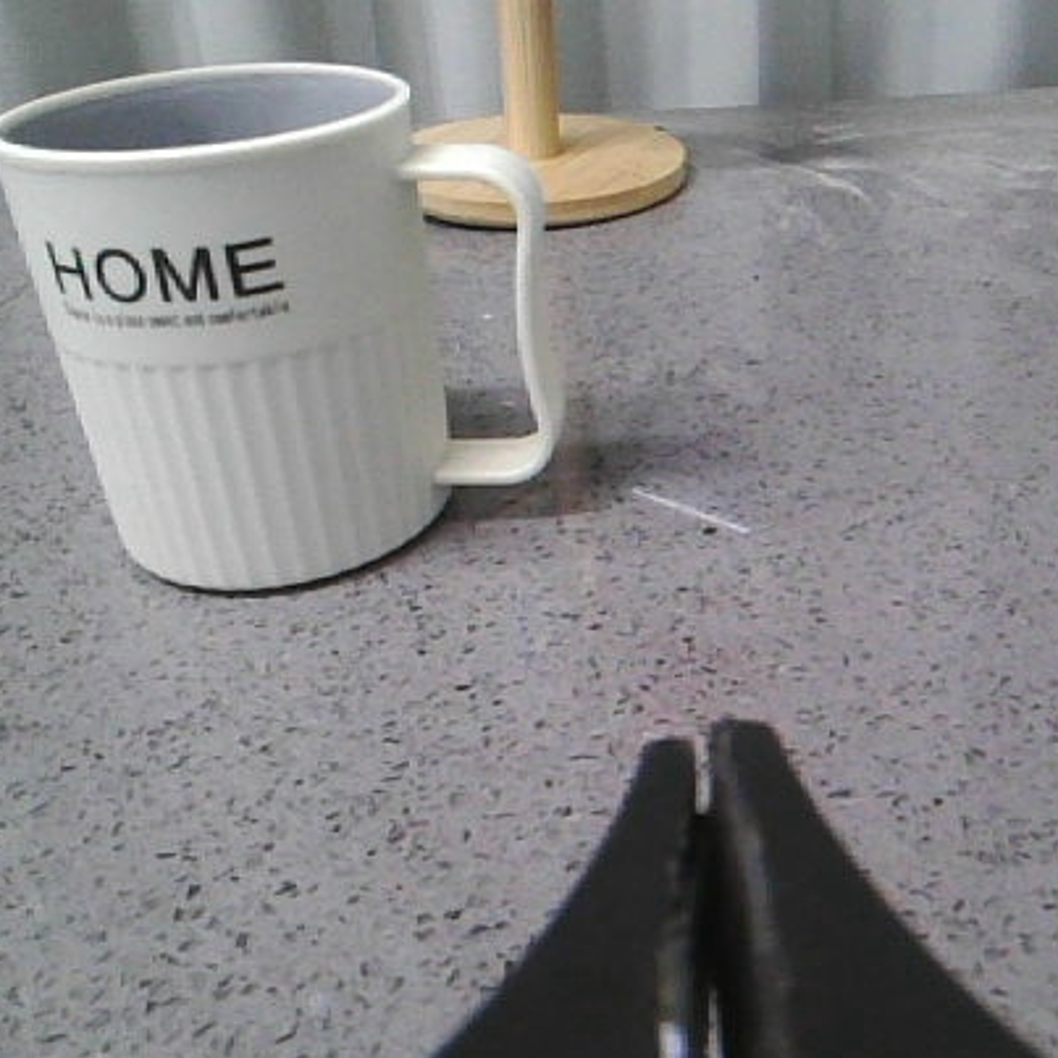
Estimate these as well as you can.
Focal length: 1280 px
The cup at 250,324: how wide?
10.0 cm
